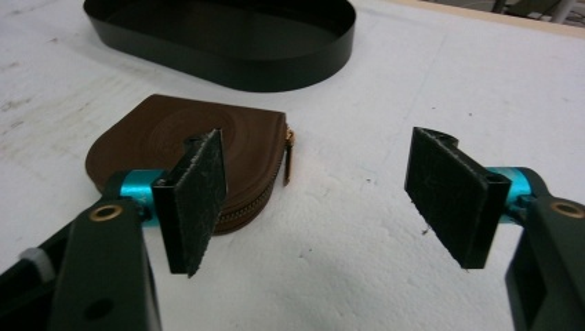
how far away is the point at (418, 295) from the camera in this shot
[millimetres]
137 millimetres.

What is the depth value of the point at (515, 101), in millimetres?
225 millimetres.

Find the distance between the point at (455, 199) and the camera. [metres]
0.083 metres.

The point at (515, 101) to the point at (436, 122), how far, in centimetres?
6.9 centimetres.

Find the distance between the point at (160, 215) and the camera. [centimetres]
7.4 centimetres.

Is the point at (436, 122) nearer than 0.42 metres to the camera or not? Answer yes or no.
Yes.

